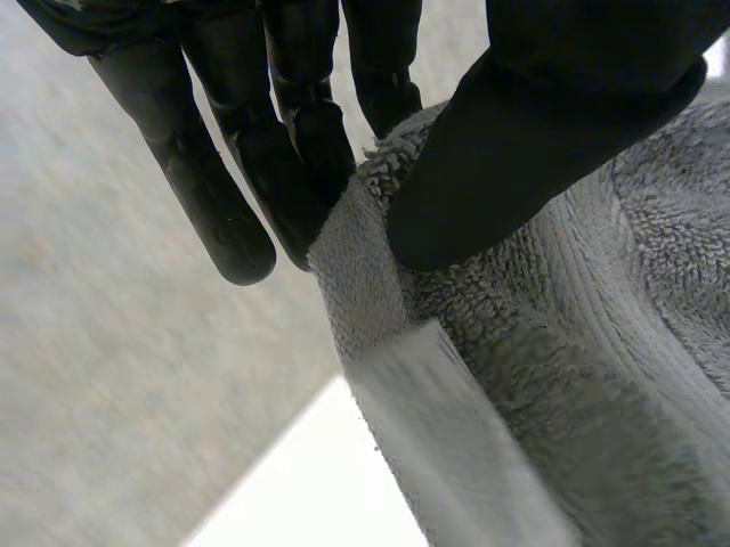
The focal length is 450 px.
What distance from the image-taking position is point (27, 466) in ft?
1.770

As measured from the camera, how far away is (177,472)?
59.9 centimetres

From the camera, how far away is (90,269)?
22.33 inches

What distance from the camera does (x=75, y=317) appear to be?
1.837ft

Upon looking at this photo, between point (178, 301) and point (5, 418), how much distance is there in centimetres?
23.6

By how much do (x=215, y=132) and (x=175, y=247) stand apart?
17.3 centimetres

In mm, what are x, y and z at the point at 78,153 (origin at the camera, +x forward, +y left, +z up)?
(565, 366, 158)

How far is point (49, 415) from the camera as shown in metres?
0.548

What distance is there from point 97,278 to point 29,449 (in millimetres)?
220

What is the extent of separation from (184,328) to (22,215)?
0.235 meters

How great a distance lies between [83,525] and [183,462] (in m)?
0.132

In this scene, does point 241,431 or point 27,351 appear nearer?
point 27,351

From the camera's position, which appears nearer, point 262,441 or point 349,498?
point 349,498

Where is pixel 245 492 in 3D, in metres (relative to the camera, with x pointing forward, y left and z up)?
(0.594, 0.160, -0.288)

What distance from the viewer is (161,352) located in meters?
0.595

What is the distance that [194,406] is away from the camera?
0.609 meters

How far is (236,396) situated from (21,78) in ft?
1.591

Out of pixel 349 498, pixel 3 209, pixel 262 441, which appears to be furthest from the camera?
pixel 262 441

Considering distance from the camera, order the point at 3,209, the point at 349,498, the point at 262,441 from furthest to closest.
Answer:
the point at 262,441
the point at 3,209
the point at 349,498

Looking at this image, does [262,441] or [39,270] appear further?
[262,441]

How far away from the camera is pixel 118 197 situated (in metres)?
0.580

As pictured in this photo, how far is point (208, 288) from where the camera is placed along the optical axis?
61.9 cm

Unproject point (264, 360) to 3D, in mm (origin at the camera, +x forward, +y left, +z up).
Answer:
(645, 147, -120)
